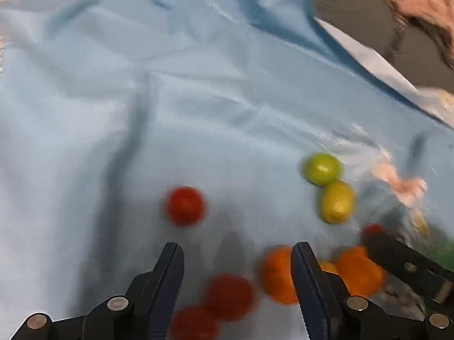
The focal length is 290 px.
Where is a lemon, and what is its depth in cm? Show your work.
Pixel: (337, 197)
Endpoints: (337, 180), (337, 223)
Size in the image = 223 - 180 = 43 px
Actual size: about 4.0 cm
Distance = focal length * actual size / size in the image = 290 * 4.0 / 43 = 27.0 cm
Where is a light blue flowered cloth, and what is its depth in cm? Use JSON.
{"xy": [35, 130], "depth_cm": 17.3}
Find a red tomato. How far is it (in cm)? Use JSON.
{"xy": [231, 296], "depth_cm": 15.9}
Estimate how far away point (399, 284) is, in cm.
22.8
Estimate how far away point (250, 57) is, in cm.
36.4
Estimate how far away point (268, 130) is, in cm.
27.2
